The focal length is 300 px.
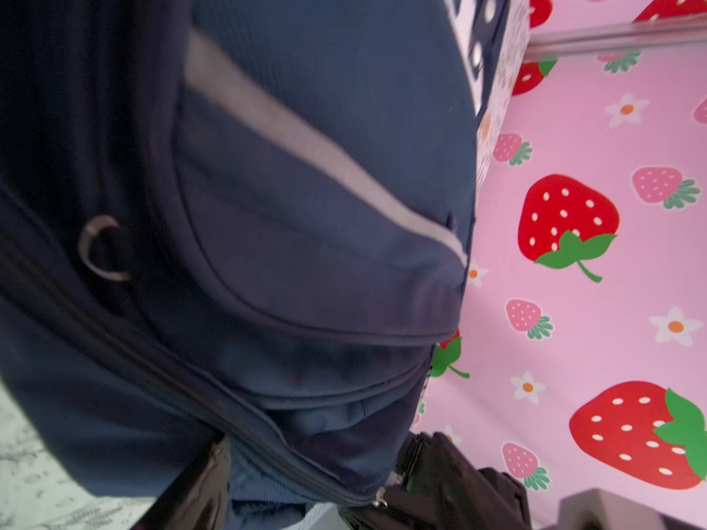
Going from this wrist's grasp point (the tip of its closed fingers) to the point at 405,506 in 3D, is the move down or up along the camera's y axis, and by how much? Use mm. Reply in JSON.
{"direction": "down", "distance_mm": 67}

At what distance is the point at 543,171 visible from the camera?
0.688m

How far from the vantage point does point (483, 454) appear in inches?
26.72

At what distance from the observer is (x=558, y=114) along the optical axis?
687mm

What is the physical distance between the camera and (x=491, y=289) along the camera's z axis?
27.88 inches

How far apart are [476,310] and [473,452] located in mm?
305

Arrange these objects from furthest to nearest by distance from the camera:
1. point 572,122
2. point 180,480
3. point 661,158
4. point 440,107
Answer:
point 572,122 → point 661,158 → point 440,107 → point 180,480

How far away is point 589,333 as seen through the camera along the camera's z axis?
0.616 m

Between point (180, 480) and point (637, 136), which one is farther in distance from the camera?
point (637, 136)

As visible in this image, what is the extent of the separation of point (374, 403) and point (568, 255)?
0.662m

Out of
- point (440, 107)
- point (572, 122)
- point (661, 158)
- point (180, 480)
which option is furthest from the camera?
point (572, 122)

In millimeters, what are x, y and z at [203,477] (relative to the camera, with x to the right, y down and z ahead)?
(-39, 51, 71)

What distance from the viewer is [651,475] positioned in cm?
55.2

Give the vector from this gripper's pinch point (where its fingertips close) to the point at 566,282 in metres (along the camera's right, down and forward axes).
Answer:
(0.443, -0.020, 0.553)

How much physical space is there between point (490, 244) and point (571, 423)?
37.3 cm

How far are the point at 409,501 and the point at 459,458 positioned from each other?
0.105 m

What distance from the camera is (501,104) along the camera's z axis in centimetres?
62.7

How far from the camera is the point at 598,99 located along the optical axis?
656 mm

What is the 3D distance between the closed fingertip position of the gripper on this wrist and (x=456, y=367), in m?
0.705

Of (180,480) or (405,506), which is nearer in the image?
(180,480)

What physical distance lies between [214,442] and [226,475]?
0.012 m

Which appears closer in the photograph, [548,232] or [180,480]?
[180,480]

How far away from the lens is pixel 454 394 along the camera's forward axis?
2.367ft

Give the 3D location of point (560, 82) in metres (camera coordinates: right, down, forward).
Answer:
(0.442, -0.366, 0.693)

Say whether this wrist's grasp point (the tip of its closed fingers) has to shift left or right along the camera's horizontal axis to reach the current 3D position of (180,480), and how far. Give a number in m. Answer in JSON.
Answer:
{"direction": "left", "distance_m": 0.035}

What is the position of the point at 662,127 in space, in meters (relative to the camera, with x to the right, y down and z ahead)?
(0.566, -0.235, 0.605)

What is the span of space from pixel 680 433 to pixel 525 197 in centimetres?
47.3
